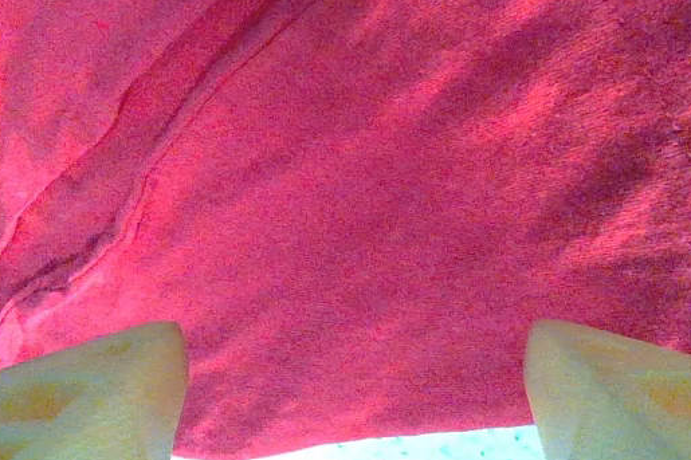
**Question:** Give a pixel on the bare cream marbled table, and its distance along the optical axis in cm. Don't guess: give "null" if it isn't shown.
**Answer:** null

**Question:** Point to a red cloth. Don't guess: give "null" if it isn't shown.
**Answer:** (385, 94)

